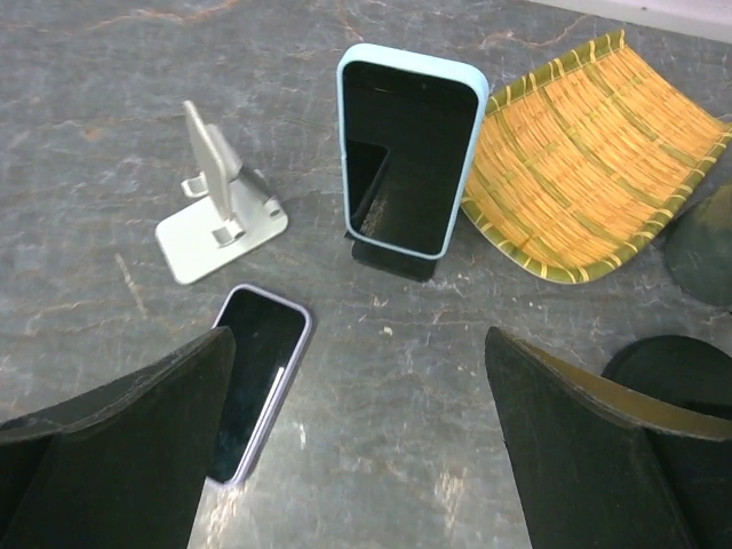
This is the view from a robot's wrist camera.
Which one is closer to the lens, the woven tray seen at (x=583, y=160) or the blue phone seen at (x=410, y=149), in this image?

The blue phone.

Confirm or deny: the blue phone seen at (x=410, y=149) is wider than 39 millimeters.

Yes.

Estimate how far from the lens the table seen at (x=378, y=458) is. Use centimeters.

About 34.0 centimeters.

